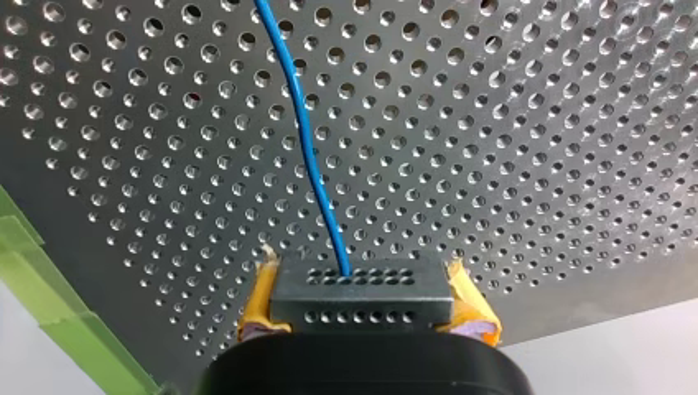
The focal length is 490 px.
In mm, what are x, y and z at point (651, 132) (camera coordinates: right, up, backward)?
(182, 48, -303)

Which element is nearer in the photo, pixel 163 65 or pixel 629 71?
pixel 163 65

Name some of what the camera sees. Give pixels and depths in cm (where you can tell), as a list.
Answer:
- black connector (362, 295): 11.1 cm
- blue cable (308, 155)
- perforated table (534, 165): 30.9 cm

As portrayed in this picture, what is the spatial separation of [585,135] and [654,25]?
68 mm

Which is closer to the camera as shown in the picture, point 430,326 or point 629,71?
point 430,326

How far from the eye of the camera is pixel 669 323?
419 millimetres

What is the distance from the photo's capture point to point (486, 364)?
8.0 centimetres

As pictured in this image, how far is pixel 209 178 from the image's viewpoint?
0.295 metres

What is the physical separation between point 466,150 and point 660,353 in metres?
0.299

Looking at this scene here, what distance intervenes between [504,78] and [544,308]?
0.203 m

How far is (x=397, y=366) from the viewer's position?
0.260 feet

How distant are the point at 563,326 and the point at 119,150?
35.5cm

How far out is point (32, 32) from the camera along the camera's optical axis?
238mm

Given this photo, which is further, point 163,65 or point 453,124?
point 453,124

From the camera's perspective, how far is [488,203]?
324 millimetres

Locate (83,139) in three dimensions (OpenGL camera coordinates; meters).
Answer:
(-0.147, 0.040, -0.273)

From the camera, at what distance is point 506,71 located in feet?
0.889

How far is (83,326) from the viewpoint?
36.1 centimetres
